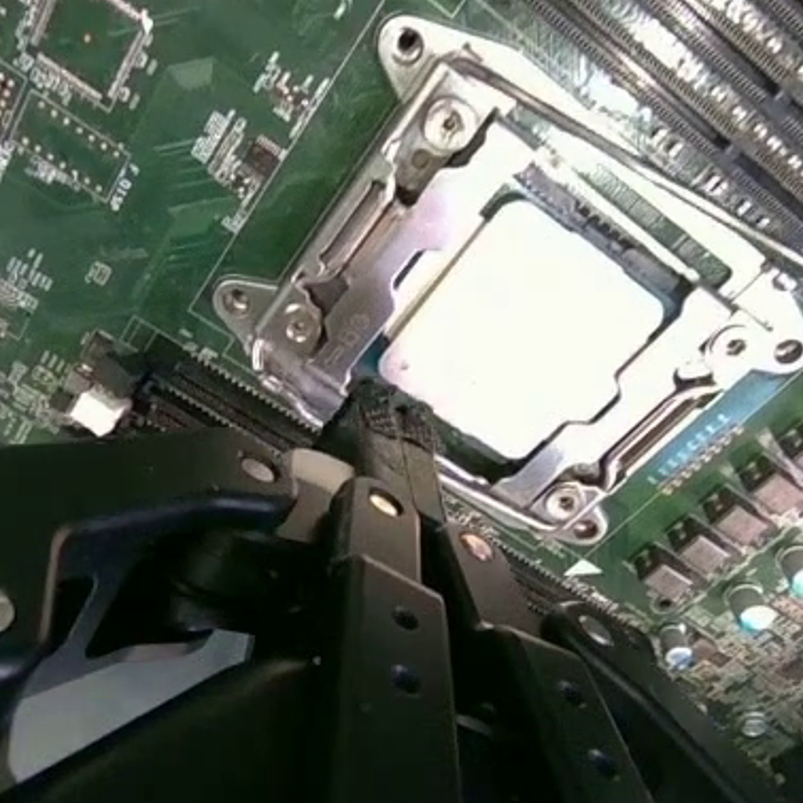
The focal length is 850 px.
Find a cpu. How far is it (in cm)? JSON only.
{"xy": [519, 328], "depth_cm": 15.8}
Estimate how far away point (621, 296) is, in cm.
15.3
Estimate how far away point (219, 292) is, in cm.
16.6
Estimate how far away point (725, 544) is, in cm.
18.7
